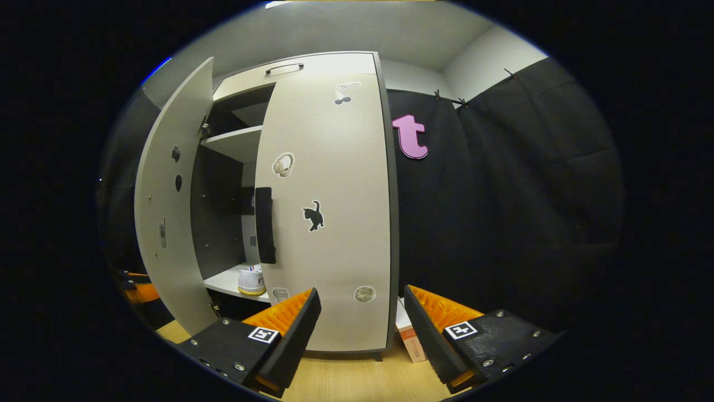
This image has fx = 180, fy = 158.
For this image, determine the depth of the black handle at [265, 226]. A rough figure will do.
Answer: Approximately 39 cm.
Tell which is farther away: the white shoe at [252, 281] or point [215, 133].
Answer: Point [215, 133].
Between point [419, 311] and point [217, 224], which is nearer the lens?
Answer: Point [419, 311].
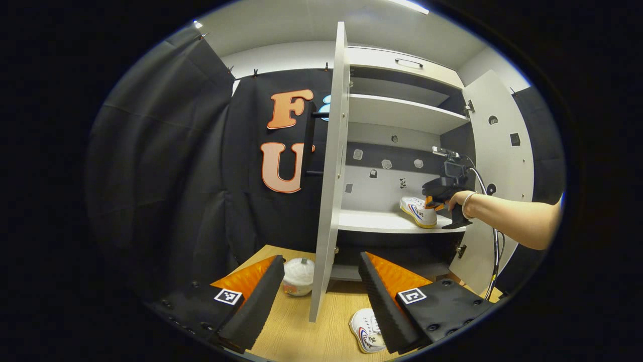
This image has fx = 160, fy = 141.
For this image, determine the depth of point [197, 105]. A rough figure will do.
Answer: Approximately 57 cm.
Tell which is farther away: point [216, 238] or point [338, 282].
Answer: Point [216, 238].
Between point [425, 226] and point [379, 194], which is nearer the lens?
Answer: Point [425, 226].
